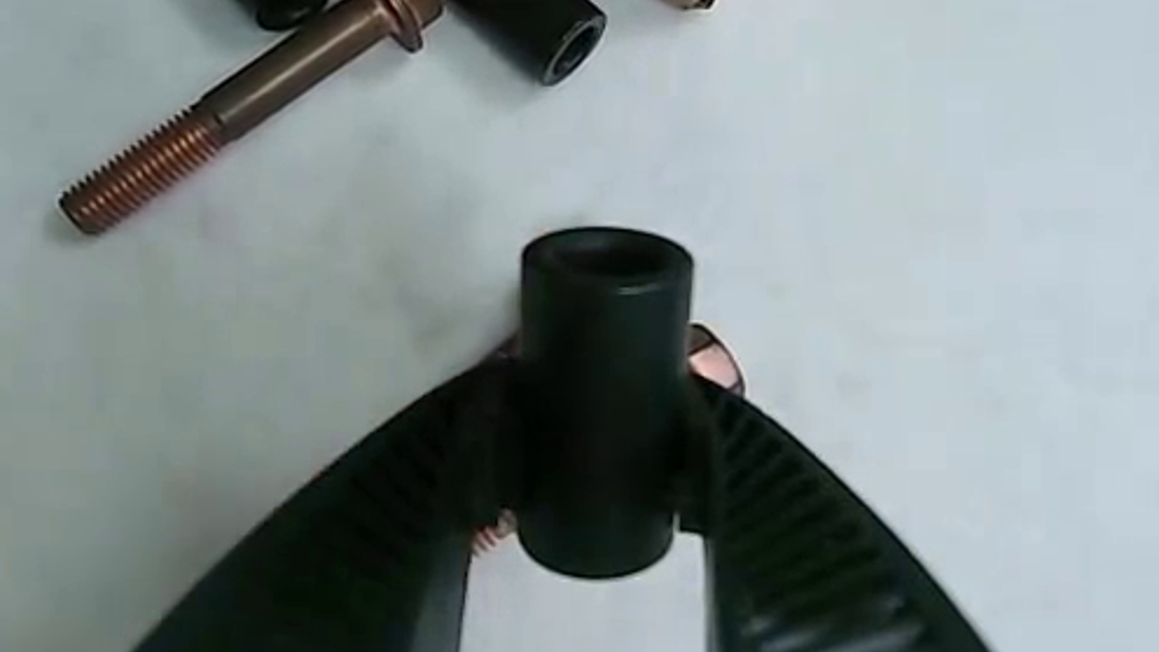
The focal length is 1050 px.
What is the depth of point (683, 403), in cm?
13.4
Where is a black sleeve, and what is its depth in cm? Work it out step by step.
Position in the image: (604, 398)
Edges: (602, 578), (607, 228)
Span in pixels = √((607 - 602)² + (578 - 228)²) = 350 px
True span ≈ 4.5 cm
Distance = focal length × true span / span in pixels = 1050 × 4.5 / 350 = 13.5 cm
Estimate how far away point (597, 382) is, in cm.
12.5
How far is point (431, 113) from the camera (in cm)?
19.7
